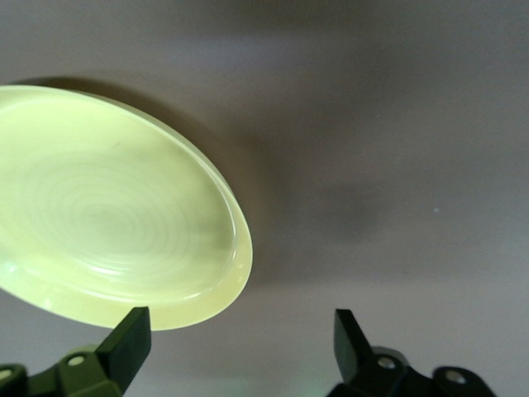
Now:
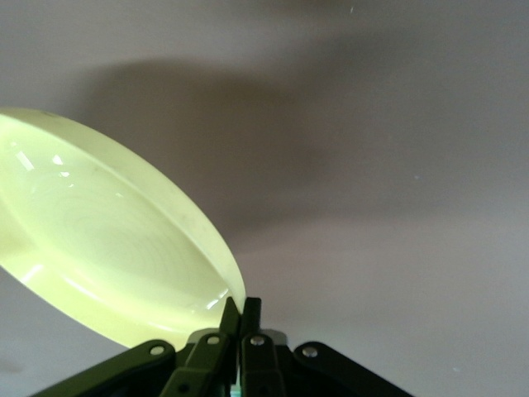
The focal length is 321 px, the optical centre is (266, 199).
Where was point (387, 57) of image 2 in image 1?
[396, 41]
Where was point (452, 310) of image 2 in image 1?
[480, 366]
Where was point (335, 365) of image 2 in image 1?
on the gripper
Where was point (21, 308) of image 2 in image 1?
out of view
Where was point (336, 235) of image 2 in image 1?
[330, 284]
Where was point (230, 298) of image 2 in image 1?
on the gripper
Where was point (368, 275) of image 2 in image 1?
[373, 328]
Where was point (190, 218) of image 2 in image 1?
moved
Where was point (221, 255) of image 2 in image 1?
moved
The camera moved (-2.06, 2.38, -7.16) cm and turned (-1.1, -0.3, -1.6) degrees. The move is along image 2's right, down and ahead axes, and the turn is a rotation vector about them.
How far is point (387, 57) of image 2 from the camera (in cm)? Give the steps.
In image 1: (396, 41)
Lens distortion: small
Corrected for the turn = (396, 41) rotated by (1.1, 0.3, 1.6) degrees = (404, 37)
Shift in y = 37 − 57 = -20 px
Pixels from centre = 37 − 199 = -162 px
Depth = (focal length × move down − pixels from centre × move ahead) / shift = (321 × 2.38 − (-162) × (-7.16)) / (-20) = (763.98 − 1159.92) / (-20) = -395.94 / (-20) = 19.8 cm
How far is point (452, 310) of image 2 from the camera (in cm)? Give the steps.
In image 1: (480, 366)
Lens distortion: small
Corrected for the turn = (480, 366) rotated by (1.1, 0.3, 1.6) degrees = (476, 365)
Shift in y = 365 − 310 = 55 px
Pixels from centre = 365 − 199 = 166 px
Depth = (focal length × move down − pixels from centre × move ahead) / shift = (321 × 2.38 − 166 × (-7.16)) / 55 = (763.98 − (-1188.56)) / 55 = 1952.54 / 55 = 35.5 cm
